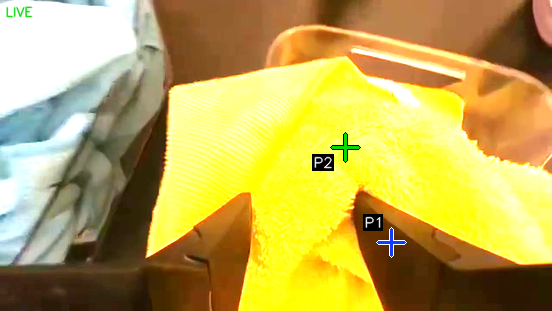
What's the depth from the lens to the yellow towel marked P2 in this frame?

Approximately 10.5 cm.

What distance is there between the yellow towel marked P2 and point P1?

I'd say 3.9 cm.

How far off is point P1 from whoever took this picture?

7.7 cm from the camera.

